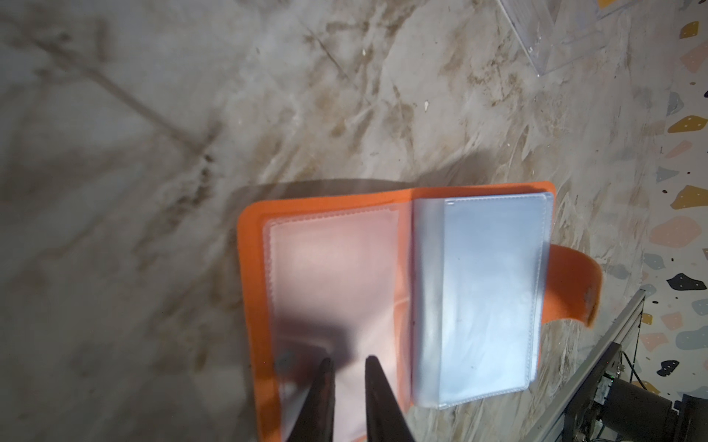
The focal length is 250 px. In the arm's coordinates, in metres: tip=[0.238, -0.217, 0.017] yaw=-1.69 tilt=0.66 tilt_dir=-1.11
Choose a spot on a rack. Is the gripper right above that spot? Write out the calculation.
Rack: at (555, 38)
Going straight down, the gripper lands at: (340, 369)
Error right in the picture ≈ 0.171 m
Error up in the picture ≈ 0.163 m
Picture right, in the arm's axes = (cos(yaw), sin(yaw)) = (cos(-1.69), sin(-1.69)) = (-0.119, -0.993)
Picture up, in the arm's axes = (-sin(yaw), cos(yaw)) = (0.993, -0.119)
Move = error right × picture right + error up × picture up = 0.171 × (-0.119, -0.993) + 0.163 × (0.993, -0.119) = (0.142, -0.189) m
Target = tip + move = (0.238, -0.217) + (0.142, -0.189) = (0.380, -0.406) m
Distance to move = √(0.142² + (-0.189)²) = 0.236 m
Lined up (within 0.02 m)? 0.236 ≥ 0.02, so no
